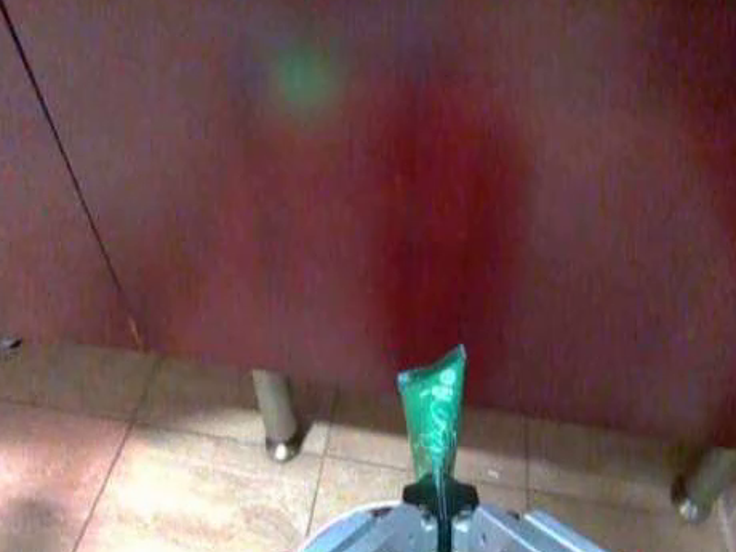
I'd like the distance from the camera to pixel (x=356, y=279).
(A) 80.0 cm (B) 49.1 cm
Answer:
B
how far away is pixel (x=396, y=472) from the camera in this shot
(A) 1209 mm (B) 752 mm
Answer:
B
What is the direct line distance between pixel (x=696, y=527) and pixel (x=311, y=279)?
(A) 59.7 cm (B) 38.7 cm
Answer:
A
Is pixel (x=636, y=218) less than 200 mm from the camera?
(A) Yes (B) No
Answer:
B
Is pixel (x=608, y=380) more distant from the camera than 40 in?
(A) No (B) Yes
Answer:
A
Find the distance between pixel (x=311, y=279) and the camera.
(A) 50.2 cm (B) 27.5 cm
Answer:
A
